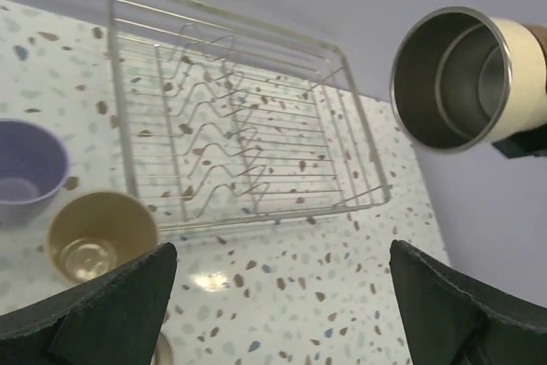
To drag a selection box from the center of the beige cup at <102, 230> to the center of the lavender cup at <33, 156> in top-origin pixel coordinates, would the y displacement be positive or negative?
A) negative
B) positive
A) negative
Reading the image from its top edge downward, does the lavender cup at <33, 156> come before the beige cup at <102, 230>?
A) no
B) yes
B) yes
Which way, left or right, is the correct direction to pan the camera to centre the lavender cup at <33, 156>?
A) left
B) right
A) left
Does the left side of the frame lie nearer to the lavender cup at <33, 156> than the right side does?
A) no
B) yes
B) yes
